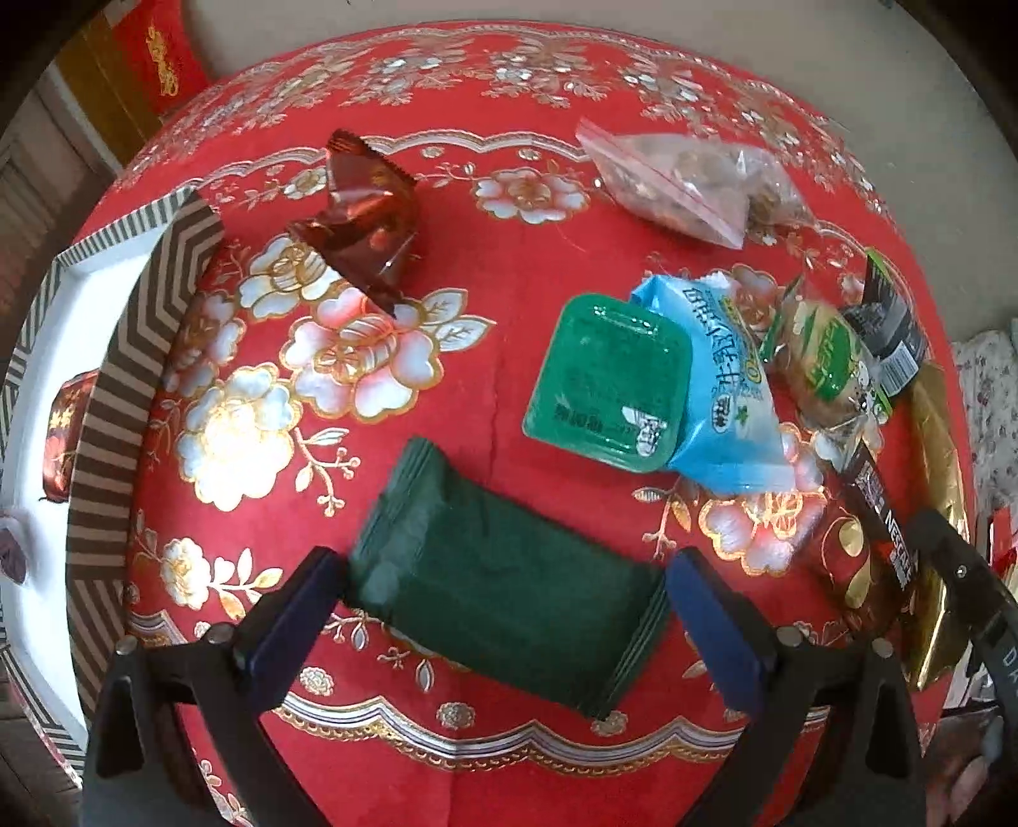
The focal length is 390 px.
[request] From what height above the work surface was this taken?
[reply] 0.118 meters.
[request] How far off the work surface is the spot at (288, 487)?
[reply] 0.000 meters.
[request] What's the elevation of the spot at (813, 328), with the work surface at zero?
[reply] 0.023 meters.
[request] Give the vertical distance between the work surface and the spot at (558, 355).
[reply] 0.017 meters.
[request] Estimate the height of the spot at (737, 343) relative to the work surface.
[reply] 0.025 meters.
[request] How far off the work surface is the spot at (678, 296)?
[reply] 0.020 meters.
